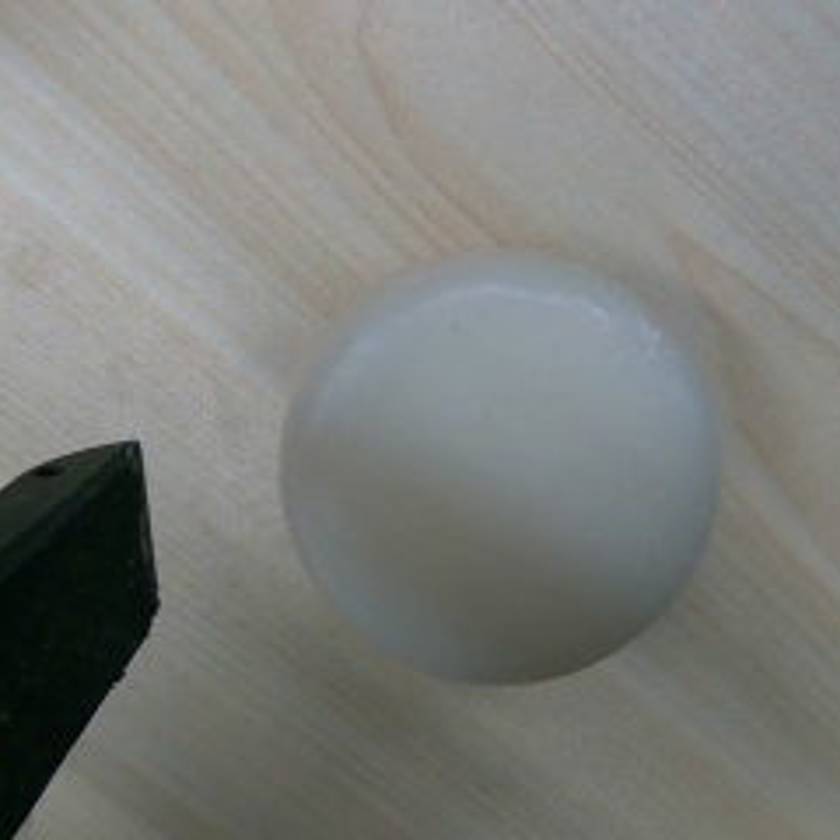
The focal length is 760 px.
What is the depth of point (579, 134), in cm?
13.1
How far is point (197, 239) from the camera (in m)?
0.135
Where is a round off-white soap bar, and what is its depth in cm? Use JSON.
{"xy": [498, 449], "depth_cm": 10.6}
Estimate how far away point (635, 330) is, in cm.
10.5
